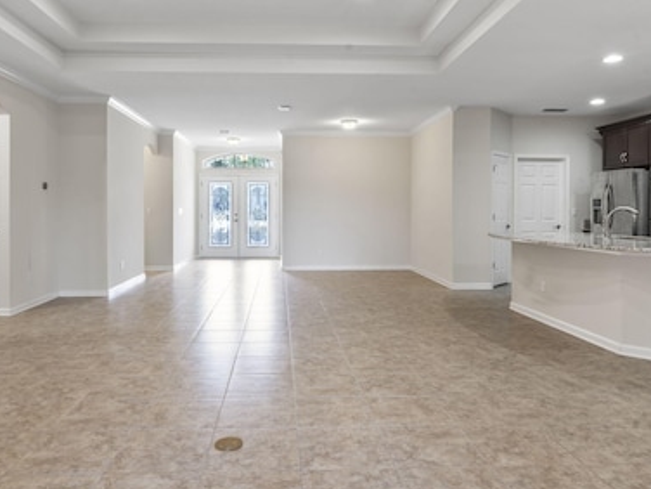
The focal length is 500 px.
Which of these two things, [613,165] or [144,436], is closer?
[144,436]

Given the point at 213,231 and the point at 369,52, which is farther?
the point at 213,231

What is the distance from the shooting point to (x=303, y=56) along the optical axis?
17.2ft

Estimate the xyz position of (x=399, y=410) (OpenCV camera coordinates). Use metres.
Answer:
(0.43, 0.98, 2.93)

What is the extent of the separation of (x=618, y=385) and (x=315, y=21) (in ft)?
13.0

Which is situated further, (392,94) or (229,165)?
(229,165)

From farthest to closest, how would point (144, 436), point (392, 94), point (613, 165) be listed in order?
point (613, 165) → point (392, 94) → point (144, 436)

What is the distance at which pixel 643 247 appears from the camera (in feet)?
12.6

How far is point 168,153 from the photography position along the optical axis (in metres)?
9.46

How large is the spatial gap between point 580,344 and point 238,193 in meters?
8.97

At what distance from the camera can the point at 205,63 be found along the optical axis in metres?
5.22

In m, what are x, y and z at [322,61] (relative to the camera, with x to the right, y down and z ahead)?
(-0.04, -1.95, 5.30)

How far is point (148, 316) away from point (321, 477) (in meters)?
3.85

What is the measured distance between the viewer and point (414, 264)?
31.0ft

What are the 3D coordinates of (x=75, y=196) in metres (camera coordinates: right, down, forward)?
(-3.36, -0.64, 6.53)

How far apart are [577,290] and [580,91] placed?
124 inches

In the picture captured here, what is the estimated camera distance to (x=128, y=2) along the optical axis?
171 inches

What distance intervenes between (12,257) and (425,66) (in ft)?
16.7

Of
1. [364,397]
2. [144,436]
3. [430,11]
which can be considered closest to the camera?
[144,436]

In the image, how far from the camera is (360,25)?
193 inches

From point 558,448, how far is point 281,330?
9.41 ft

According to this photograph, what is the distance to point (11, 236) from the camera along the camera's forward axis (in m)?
5.44

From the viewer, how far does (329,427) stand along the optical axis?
268 cm
